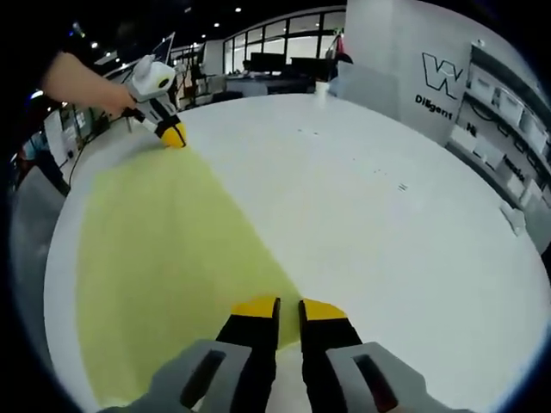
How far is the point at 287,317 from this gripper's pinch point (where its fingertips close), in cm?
2.5

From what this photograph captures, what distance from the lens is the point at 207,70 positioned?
14.366 ft

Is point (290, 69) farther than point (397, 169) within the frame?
Yes

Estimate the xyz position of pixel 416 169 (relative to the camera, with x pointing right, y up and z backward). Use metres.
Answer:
(0.262, 0.091, -0.288)

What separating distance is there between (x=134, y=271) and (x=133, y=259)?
0.014 metres

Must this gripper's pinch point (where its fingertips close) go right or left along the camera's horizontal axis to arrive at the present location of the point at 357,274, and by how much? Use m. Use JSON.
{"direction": "right", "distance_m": 0.049}

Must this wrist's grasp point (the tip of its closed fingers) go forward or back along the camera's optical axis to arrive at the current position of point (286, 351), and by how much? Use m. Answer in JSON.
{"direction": "back", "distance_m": 0.034}

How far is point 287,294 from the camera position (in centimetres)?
12.1

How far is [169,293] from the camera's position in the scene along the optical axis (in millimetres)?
109

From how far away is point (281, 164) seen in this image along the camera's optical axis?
0.813 ft

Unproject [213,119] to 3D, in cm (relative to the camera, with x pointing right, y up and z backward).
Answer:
(-19.4, 26.0, -41.7)

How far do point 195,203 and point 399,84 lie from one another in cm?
134.1

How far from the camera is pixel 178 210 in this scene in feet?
0.558

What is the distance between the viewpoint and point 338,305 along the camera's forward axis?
119mm

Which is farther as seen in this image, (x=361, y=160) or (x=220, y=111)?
(x=220, y=111)

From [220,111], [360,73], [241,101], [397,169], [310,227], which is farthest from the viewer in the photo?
[360,73]

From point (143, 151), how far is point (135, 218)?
0.235 metres

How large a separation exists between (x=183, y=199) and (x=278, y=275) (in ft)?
0.447

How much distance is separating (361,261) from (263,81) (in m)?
2.240

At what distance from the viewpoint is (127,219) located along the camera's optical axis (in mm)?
157

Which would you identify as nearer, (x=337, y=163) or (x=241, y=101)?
(x=337, y=163)

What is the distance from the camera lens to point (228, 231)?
0.515ft

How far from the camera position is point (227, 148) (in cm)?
28.1

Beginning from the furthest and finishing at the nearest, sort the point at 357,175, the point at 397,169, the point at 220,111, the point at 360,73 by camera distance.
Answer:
the point at 360,73
the point at 220,111
the point at 397,169
the point at 357,175

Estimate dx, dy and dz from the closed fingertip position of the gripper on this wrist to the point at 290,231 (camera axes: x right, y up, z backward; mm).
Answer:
(-6, 41, -39)

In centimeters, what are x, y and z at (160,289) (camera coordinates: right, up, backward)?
(-9.8, -5.8, -11.0)

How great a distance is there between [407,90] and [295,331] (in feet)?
8.545
